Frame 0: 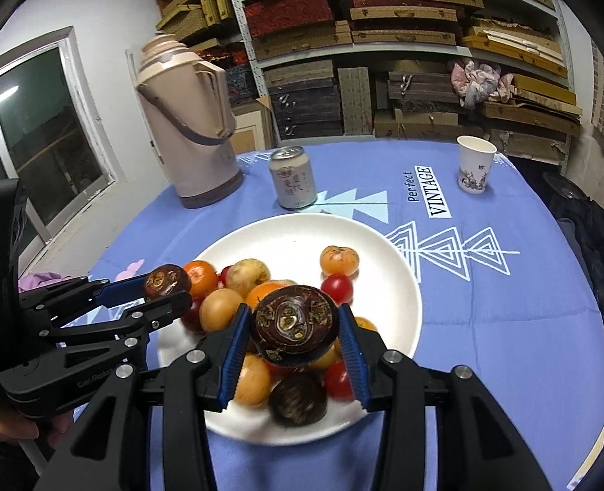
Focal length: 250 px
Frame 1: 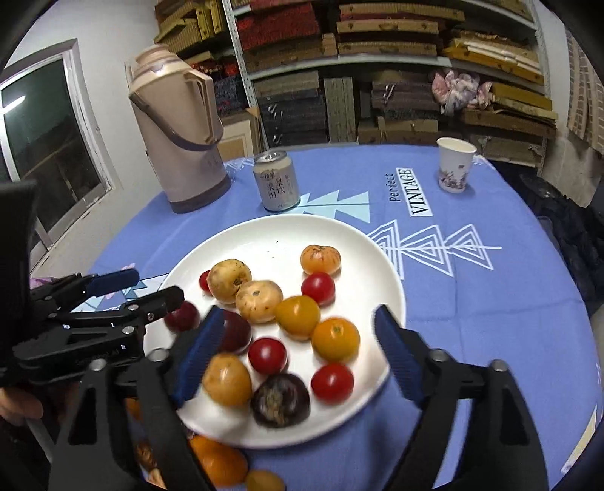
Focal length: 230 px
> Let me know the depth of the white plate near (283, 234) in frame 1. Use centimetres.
29.5 cm
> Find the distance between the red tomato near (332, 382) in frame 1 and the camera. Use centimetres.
13.6 cm
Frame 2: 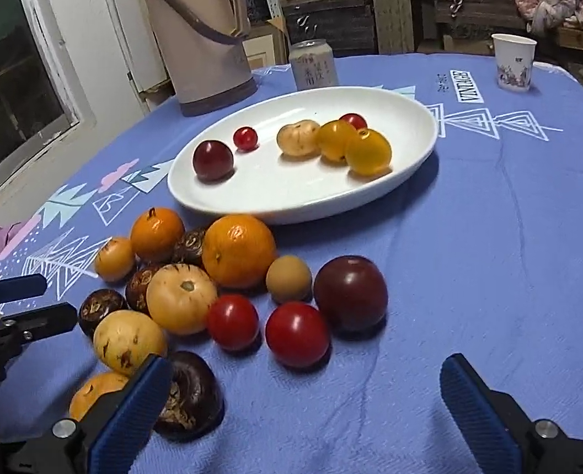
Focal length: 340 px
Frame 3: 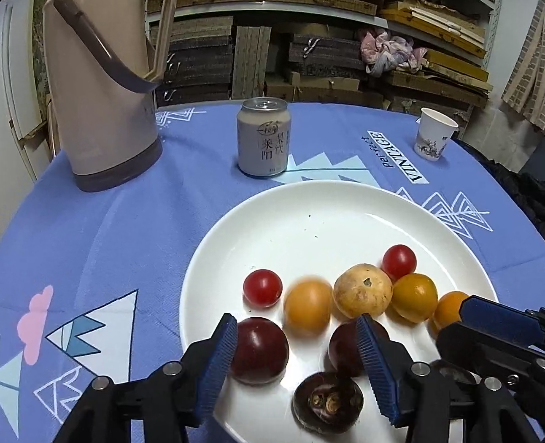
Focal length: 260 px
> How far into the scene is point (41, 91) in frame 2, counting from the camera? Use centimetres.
112.7 cm
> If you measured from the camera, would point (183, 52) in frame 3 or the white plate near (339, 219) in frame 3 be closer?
The white plate near (339, 219) in frame 3
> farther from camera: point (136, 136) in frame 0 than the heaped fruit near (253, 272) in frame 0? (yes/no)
Yes
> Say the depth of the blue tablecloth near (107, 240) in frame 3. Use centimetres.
24.2 cm
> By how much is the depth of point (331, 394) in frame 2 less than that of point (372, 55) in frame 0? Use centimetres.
79.8 cm
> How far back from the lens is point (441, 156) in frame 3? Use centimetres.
42.0 cm
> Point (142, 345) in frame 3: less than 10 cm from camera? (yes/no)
No
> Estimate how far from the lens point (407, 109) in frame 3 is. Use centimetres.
116.7 cm
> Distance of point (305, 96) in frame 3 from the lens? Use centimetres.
119.1 cm
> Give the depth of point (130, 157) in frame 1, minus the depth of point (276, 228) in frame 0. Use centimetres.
78.0 cm
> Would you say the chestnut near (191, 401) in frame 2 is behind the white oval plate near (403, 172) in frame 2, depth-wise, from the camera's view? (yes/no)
No
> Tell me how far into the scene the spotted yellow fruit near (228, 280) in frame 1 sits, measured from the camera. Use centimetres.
21.5 cm
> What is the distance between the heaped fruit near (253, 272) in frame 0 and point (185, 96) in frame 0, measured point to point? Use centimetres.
36.1 cm
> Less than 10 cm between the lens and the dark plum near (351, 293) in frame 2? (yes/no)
No
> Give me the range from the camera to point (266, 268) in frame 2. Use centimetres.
20.3 cm
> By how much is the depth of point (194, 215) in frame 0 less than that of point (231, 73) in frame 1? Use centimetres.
70.6 cm
